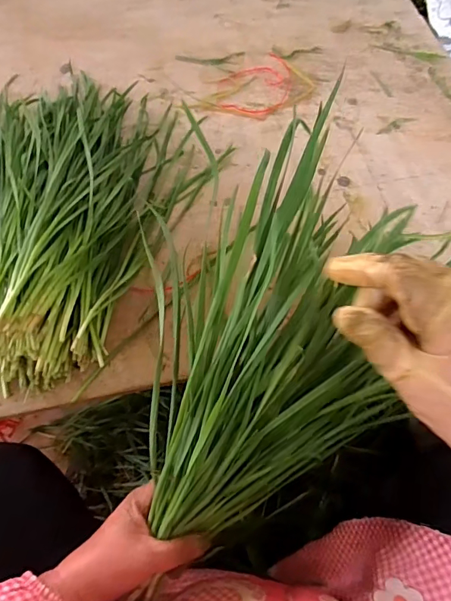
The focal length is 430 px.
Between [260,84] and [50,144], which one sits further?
[260,84]

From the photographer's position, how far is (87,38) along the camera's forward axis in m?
0.691

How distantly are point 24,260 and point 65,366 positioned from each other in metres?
0.112

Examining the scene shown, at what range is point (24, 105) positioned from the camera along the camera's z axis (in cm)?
58.0

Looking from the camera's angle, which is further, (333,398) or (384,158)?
(384,158)

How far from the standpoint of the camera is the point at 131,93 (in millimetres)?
641

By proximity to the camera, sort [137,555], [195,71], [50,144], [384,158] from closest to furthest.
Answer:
[137,555] → [50,144] → [384,158] → [195,71]

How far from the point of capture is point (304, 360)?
1.140ft

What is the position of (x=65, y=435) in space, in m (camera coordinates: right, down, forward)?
(-0.292, 0.246, 0.785)

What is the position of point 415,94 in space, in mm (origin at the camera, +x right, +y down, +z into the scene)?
(282, -306, 641)

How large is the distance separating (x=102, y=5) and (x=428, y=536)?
0.872m

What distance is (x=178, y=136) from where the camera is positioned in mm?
611

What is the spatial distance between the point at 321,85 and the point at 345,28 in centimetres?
14.7

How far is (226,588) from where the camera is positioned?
0.356 meters

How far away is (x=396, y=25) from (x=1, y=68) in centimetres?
63.6

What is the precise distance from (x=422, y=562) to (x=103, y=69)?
736 mm

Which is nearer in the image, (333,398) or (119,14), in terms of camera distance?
(333,398)

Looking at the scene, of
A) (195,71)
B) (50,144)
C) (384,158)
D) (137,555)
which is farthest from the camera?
(195,71)

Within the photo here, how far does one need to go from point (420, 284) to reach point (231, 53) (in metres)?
0.610

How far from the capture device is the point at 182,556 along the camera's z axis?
0.343m

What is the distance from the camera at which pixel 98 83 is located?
647 millimetres

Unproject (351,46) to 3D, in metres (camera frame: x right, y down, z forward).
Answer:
(0.202, -0.407, 0.692)

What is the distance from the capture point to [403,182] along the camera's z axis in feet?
1.878
